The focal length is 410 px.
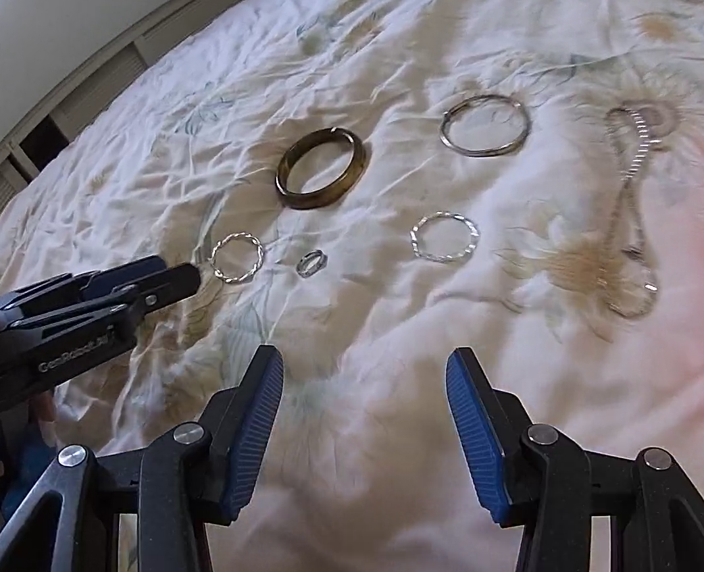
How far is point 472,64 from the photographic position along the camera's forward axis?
326mm

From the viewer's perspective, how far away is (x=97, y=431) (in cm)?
22.3

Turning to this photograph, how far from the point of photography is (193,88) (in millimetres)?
566

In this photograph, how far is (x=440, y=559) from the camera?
0.138 meters

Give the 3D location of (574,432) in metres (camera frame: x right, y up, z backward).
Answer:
(0.094, -0.065, -0.148)

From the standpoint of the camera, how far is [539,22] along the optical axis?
34.3 centimetres

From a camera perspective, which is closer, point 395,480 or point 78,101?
point 395,480

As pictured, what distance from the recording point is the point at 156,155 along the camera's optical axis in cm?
39.1

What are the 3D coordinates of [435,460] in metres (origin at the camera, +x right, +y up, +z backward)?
(0.036, -0.078, -0.165)

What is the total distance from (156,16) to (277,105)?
1.446m

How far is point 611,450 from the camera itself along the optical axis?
0.135 m

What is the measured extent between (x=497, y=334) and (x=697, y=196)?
0.156m

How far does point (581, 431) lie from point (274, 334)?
16.7cm

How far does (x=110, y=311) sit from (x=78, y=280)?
81 mm

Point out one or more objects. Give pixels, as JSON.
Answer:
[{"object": "plain silver bangle", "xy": [485, 126]}, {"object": "silver chain", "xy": [633, 197]}]

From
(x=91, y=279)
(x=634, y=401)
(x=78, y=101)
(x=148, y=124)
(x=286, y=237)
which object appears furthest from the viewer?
(x=78, y=101)

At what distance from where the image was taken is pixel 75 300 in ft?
0.657

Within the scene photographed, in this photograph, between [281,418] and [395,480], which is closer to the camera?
[395,480]
